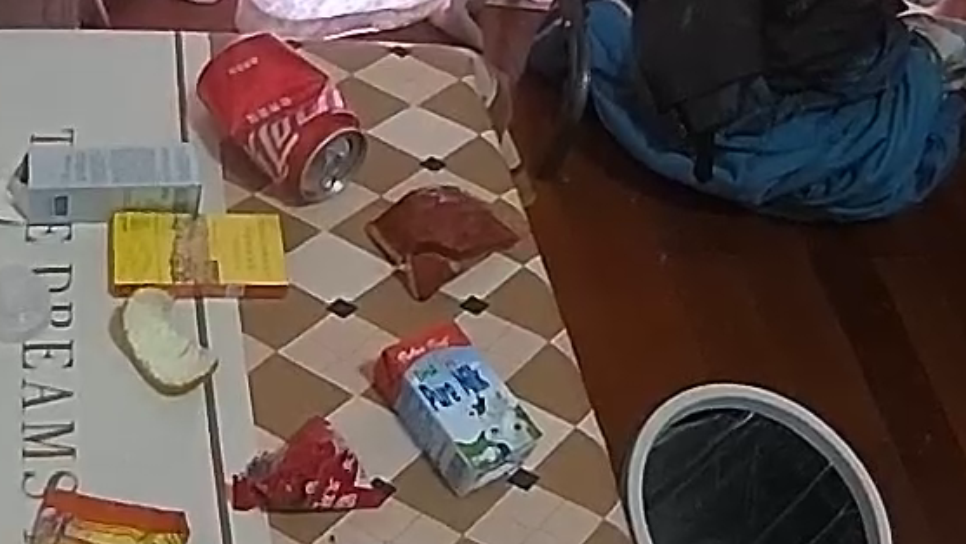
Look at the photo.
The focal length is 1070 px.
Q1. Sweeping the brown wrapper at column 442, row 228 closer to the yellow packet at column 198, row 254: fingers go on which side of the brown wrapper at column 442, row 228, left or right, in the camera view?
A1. right

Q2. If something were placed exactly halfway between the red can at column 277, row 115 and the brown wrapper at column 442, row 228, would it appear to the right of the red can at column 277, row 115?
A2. yes

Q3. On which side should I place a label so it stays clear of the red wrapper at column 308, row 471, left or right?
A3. right

